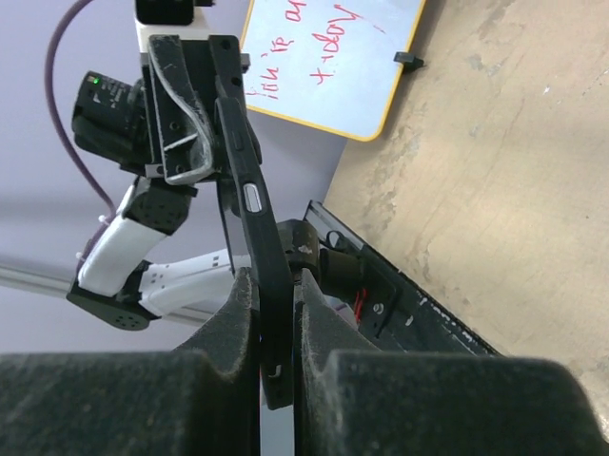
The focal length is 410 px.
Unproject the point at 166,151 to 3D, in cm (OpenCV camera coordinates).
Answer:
(-9.3, -5.2, 27.6)

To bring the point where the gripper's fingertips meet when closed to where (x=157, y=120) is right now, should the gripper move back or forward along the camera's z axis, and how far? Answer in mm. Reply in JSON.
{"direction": "forward", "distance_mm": 134}

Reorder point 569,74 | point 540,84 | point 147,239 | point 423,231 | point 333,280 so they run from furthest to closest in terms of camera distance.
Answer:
1. point 333,280
2. point 423,231
3. point 147,239
4. point 540,84
5. point 569,74

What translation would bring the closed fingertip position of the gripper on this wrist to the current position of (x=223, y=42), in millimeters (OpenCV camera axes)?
(-48, -148, 138)

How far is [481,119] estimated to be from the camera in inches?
17.87

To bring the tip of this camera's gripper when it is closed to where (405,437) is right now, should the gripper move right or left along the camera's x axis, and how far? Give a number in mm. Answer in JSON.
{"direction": "right", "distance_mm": 17}

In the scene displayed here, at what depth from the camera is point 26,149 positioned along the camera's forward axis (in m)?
0.673

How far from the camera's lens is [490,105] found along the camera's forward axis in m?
0.445

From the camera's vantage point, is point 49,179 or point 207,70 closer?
point 207,70

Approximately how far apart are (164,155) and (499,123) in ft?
1.091

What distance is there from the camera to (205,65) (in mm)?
284

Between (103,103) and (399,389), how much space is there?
14.31 inches

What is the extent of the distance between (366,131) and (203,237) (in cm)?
38.8

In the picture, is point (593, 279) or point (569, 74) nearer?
point (593, 279)

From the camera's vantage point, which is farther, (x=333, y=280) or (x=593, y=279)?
(x=333, y=280)

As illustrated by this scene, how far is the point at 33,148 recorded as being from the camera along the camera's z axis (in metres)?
0.676

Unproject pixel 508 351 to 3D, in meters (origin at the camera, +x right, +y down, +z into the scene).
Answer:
(0.169, 0.102, 0.347)

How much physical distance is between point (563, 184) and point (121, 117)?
0.365 metres

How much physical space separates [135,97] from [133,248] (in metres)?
0.199

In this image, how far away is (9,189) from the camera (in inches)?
26.98

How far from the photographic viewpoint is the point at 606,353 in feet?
0.916

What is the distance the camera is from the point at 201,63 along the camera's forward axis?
0.929ft

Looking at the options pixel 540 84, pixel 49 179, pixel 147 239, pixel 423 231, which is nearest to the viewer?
pixel 540 84

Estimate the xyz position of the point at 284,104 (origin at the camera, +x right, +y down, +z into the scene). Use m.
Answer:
(-0.034, -0.198, 0.669)

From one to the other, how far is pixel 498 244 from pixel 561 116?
0.396 ft

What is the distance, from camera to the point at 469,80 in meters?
0.488

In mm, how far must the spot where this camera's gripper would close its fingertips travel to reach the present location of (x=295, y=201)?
700
